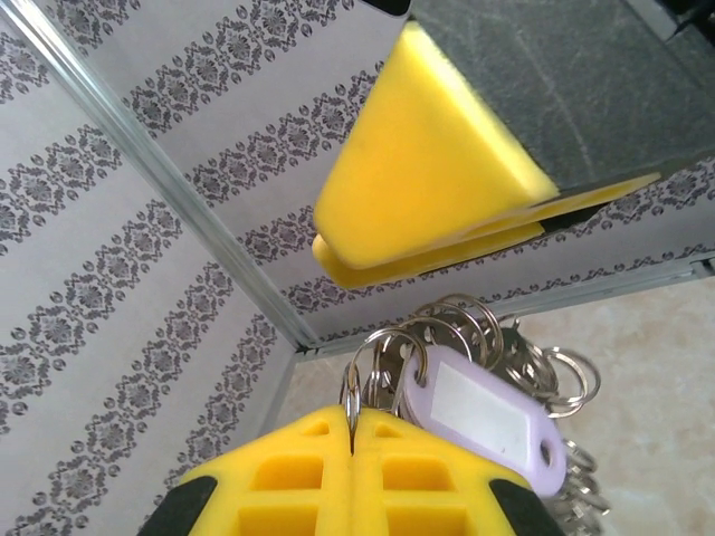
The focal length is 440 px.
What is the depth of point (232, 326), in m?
0.763
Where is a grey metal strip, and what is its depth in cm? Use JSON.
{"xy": [93, 95], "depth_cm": 61.9}
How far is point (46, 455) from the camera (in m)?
0.481
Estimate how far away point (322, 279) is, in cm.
78.7
